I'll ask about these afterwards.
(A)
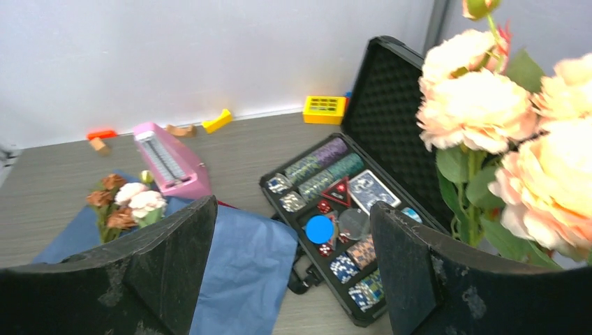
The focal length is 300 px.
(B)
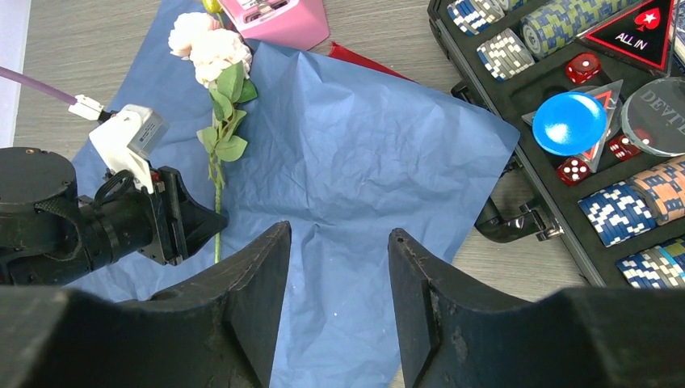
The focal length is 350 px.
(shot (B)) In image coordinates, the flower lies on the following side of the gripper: left.
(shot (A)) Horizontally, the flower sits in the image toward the right.
